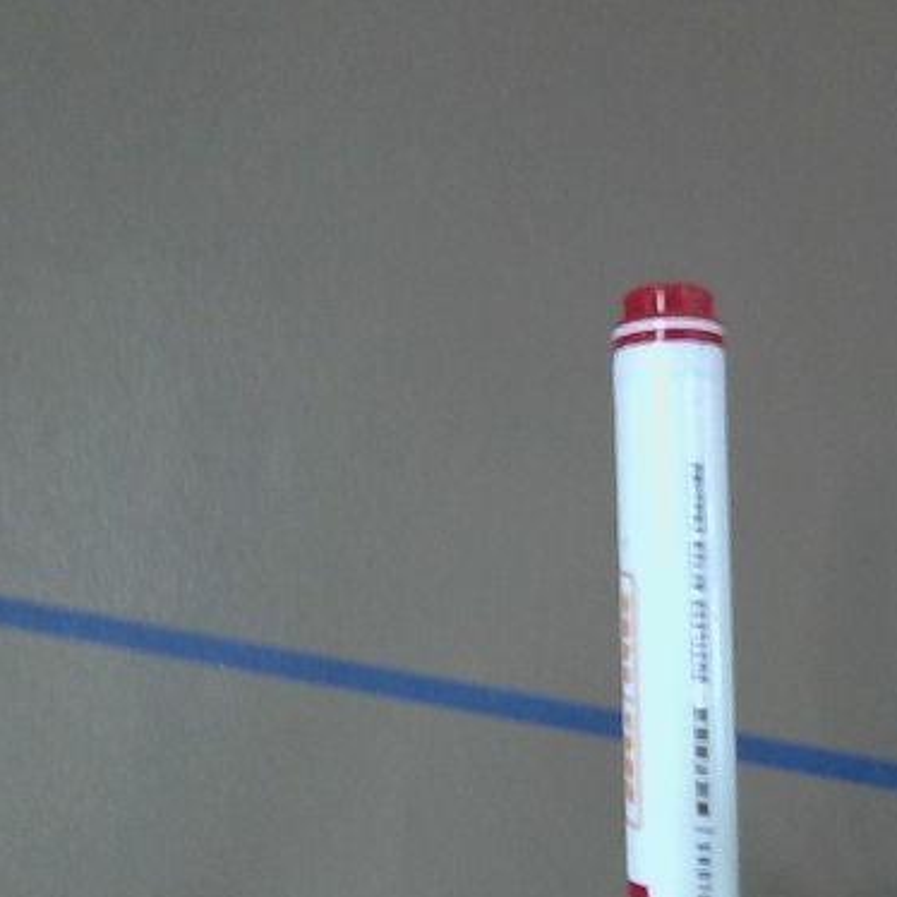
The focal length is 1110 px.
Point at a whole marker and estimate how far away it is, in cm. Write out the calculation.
Location: (667, 339)
Opposite edges: (621, 696), (732, 693)
Size in the image = √((732 − 621)² + (696 − 693)²) = 111 px
Physical size ≈ 1.4 cm
Distance = focal length × physical size ÷ size in the image = 1110 × 1.4 ÷ 111 = 14.0 cm
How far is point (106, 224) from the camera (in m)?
0.28
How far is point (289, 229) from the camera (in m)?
0.27
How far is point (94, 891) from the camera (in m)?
0.38
